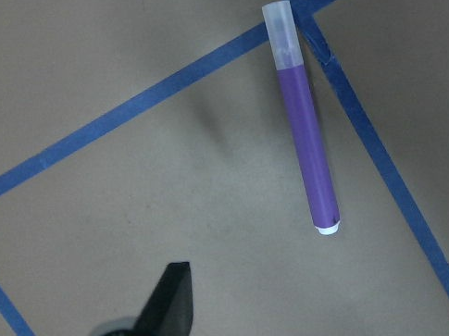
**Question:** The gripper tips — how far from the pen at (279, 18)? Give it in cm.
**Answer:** 12.9

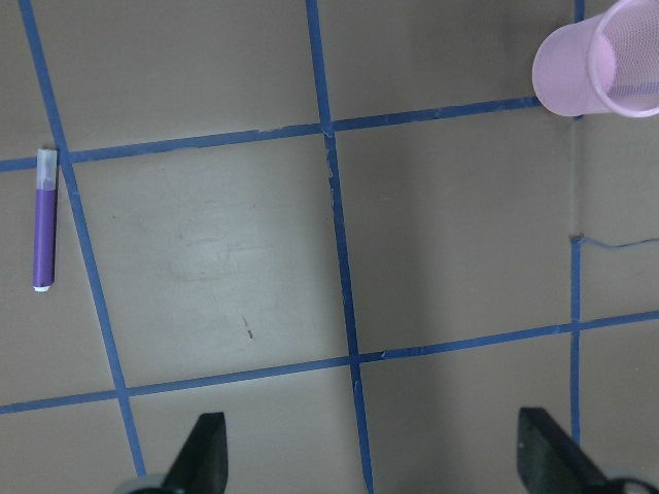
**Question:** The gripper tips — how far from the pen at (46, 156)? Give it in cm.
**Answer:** 40.1

